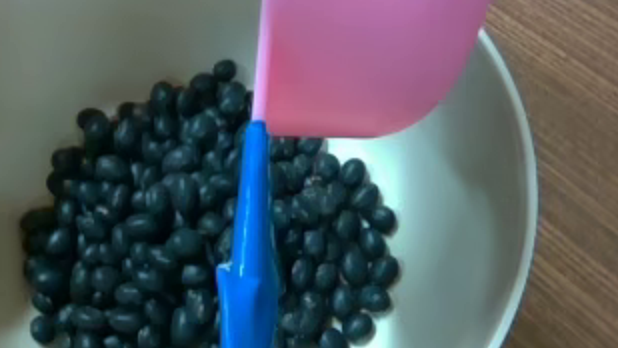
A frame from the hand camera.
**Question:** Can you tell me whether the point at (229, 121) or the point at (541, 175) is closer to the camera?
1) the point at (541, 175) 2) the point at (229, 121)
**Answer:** 2

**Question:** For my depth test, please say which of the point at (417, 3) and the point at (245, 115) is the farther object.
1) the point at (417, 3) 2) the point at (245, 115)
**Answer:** 2

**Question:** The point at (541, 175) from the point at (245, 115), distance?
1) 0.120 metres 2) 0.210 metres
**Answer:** 1

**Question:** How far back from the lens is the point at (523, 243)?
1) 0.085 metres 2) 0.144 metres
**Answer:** 2

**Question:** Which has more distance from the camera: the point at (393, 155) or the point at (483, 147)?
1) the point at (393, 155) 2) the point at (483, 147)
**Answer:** 1

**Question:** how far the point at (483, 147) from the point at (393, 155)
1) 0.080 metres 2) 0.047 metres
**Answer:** 2

